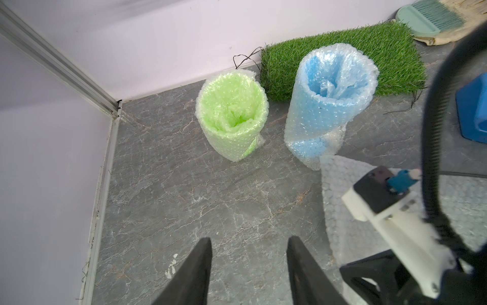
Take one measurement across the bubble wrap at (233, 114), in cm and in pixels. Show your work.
True size ≈ 8.9 cm
Edge pixels: (202, 129), (267, 99)
Apparent size = √((267 − 202)² + (129 − 99)²) = 72 px
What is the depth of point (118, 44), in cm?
42.2
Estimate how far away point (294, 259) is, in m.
0.081
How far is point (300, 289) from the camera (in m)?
0.075
